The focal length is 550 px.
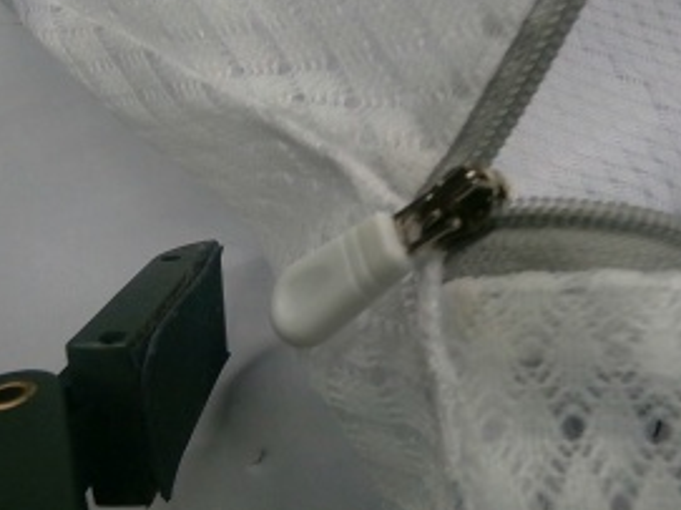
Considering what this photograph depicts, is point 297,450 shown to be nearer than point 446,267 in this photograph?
No

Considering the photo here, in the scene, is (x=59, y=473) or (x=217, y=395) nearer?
(x=59, y=473)

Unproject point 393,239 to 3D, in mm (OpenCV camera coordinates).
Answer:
(5, -1, 52)

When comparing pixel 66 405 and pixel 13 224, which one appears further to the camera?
pixel 13 224

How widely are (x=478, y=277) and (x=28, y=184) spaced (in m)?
0.125

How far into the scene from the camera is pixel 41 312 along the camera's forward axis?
0.117m

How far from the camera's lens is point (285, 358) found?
0.349 feet

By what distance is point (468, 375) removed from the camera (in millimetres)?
50

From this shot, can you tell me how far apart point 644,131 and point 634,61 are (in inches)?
0.90

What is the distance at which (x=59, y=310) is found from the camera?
4.59 inches

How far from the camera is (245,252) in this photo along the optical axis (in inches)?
4.75

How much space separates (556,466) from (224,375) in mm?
73

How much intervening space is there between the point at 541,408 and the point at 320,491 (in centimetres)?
5.7

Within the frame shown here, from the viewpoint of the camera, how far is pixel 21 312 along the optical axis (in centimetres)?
11.7

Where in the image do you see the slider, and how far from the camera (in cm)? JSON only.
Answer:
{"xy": [451, 204], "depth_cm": 5.0}

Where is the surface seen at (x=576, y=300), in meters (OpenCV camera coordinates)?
(0.021, 0.004, 0.048)

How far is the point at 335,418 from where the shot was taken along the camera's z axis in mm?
99

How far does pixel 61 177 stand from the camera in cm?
13.6
